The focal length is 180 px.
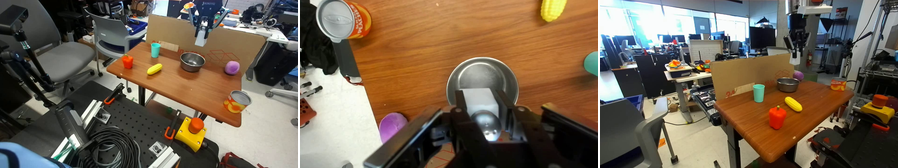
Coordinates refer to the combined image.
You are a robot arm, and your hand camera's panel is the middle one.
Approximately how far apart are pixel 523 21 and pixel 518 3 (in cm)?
3.1

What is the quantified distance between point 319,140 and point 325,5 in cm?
153.1

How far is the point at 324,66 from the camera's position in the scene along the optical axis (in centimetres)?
116.6

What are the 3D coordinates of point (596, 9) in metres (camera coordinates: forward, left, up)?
(0.296, -0.248, 0.125)

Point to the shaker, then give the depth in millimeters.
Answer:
(480, 100), 146 millimeters

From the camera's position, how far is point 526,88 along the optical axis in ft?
1.142

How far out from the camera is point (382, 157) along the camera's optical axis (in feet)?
0.267

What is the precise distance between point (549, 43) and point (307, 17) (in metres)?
1.385

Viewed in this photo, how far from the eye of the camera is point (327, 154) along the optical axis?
1.469 m

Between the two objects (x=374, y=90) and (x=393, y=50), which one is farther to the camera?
(x=374, y=90)

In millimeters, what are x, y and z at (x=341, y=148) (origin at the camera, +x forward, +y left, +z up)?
(1436, 863, -517)

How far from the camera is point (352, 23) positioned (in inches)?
11.38

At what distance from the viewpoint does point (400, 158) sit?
8.4 cm

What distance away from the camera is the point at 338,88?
1.278 metres

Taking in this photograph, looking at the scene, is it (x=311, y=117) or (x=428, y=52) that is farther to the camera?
(x=311, y=117)

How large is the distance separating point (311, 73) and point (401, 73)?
1258 mm

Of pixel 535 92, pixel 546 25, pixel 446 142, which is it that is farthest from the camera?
pixel 535 92

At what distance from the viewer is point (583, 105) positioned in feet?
1.132
